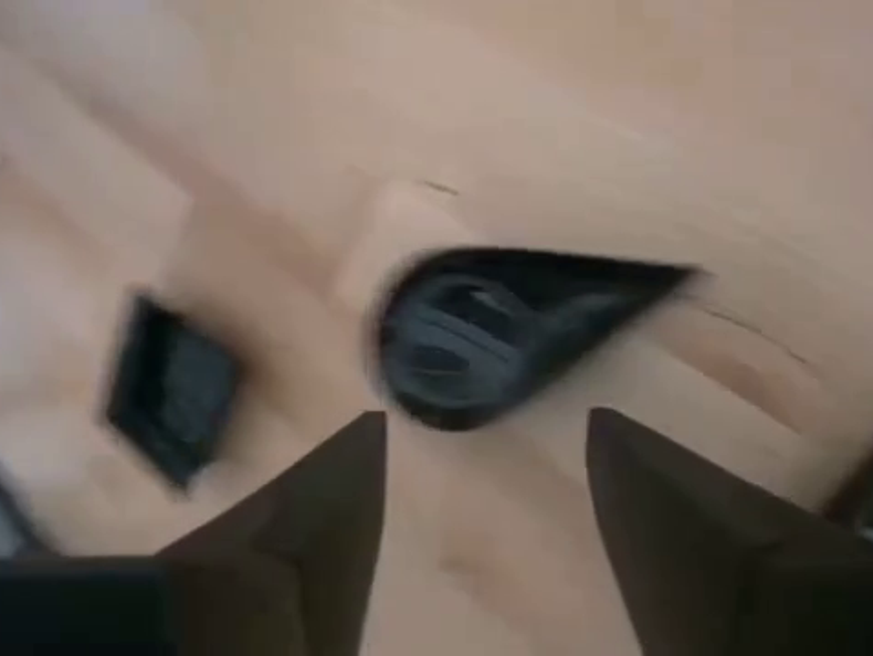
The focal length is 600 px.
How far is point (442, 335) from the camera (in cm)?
14.3
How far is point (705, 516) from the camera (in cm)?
6.8
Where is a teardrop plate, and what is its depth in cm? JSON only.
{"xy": [494, 329], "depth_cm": 13.7}
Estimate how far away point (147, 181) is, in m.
0.243
